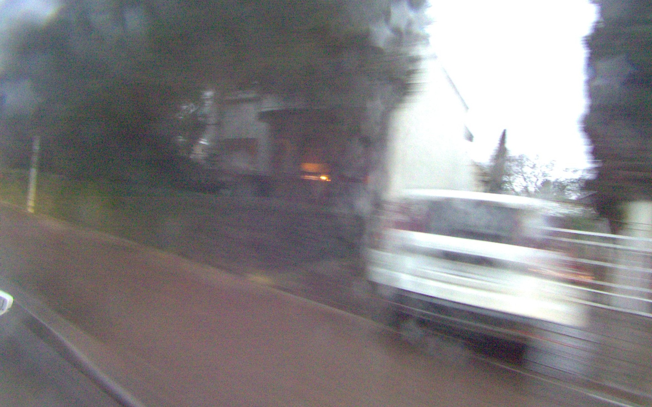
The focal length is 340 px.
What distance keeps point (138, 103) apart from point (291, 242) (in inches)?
129

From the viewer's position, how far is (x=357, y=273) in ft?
23.6

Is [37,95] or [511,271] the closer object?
[511,271]

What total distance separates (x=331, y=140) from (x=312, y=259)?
230cm

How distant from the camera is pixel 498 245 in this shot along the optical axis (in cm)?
306

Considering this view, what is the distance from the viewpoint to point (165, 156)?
6.62 metres

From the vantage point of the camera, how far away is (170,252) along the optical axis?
618cm

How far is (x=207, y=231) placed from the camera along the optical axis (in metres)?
5.85

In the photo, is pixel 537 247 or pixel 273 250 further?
pixel 273 250

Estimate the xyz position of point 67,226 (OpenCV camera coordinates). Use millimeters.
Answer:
(-6690, 350, 8618)

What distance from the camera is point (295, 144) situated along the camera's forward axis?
11.8 m

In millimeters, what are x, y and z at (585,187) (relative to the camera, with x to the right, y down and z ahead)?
(5152, -484, 6693)

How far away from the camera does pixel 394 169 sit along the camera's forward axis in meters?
9.50

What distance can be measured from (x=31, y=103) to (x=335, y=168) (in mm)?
6425

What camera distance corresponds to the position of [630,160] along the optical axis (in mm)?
5788

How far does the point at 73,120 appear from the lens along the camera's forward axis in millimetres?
6576

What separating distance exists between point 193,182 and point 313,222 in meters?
2.92

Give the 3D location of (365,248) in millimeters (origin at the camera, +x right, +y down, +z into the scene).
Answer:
(980, 876, 8625)

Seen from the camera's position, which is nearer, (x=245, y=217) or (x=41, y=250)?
(x=245, y=217)

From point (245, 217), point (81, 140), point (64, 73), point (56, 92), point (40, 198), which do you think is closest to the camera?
point (245, 217)

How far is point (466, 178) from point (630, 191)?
41.6 feet

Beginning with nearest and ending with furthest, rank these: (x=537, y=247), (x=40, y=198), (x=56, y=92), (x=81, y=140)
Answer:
(x=537, y=247) → (x=56, y=92) → (x=81, y=140) → (x=40, y=198)

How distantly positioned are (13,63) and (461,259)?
9.02 m
